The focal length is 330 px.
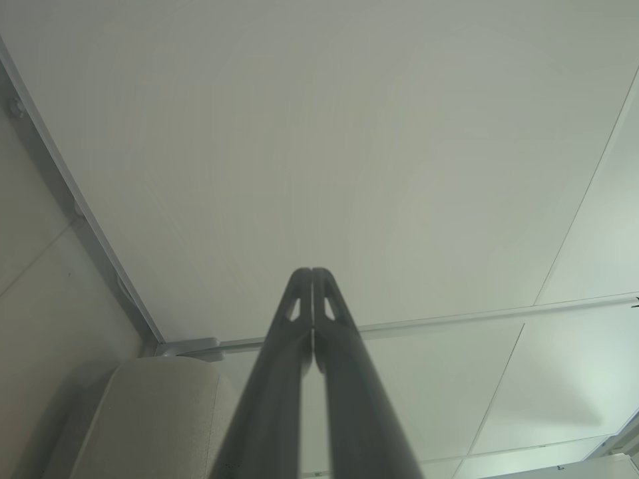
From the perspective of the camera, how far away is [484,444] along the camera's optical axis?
1.48 m

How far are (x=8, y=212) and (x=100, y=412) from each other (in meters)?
0.40

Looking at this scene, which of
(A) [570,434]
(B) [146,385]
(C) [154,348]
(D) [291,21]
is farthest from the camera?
(A) [570,434]

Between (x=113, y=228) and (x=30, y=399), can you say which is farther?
(x=113, y=228)

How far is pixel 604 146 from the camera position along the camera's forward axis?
0.65m

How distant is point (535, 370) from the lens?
113.0cm

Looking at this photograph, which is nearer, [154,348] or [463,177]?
[463,177]

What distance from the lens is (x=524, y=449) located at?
1.46 m

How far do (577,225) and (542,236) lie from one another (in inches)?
3.15

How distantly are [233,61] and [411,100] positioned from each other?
1.032 feet

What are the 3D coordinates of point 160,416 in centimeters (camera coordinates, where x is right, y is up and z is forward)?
(-27.9, -31.0, 56.5)

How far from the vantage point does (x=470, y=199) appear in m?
0.71

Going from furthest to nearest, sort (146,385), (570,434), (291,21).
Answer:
(570,434), (146,385), (291,21)

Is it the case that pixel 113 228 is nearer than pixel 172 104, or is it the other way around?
pixel 172 104

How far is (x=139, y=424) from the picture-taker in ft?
1.81

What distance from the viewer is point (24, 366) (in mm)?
559

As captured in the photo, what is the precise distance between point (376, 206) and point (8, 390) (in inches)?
29.66

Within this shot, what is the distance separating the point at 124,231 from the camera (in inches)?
28.50

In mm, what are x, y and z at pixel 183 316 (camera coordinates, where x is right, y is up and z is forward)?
(-384, -216, 913)

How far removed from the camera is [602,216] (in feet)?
2.45

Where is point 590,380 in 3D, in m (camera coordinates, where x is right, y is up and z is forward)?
(1.003, -0.525, 1.188)

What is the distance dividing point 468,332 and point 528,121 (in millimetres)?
620

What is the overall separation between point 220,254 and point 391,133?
0.47 meters
